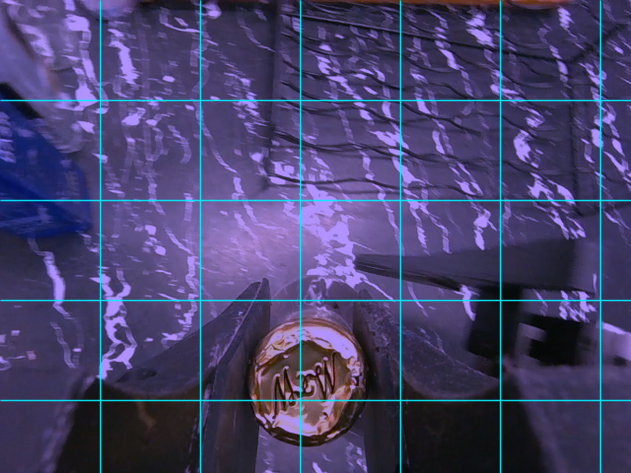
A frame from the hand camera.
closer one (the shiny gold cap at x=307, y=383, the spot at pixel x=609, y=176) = shiny gold cap at x=307, y=383
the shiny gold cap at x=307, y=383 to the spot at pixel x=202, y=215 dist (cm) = 33.5
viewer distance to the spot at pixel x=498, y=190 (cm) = 47.7
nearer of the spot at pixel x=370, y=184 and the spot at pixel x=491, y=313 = spot at pixel x=491, y=313
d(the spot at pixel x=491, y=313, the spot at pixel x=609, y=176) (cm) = 39.1
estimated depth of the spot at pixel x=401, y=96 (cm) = 47.2
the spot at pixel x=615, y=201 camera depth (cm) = 50.5
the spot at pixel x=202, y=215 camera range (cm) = 41.2
